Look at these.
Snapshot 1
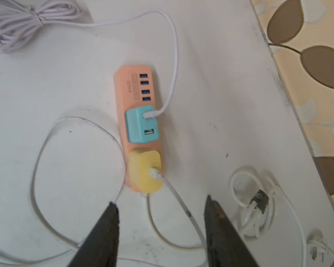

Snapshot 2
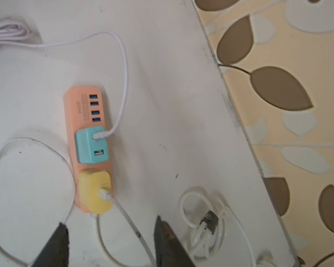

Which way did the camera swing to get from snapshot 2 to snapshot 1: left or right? left
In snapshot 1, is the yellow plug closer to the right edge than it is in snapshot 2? yes
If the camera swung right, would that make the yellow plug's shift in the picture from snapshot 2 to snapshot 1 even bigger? no
